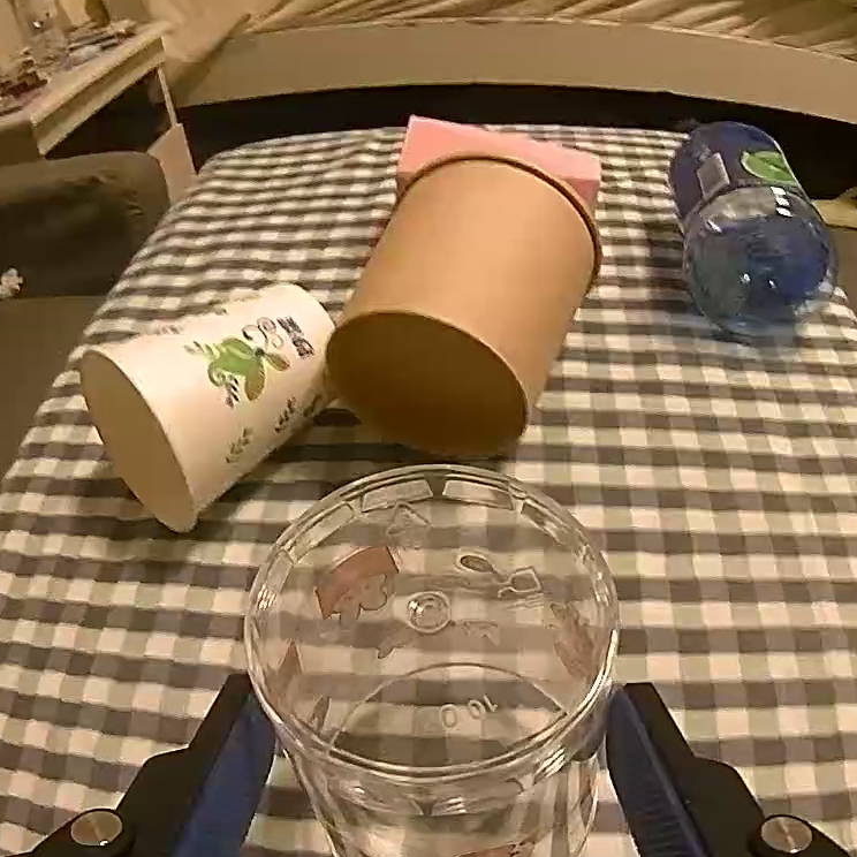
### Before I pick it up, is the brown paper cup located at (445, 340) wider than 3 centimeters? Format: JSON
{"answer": true}

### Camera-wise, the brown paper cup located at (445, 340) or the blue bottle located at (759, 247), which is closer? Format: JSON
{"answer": "brown paper cup"}

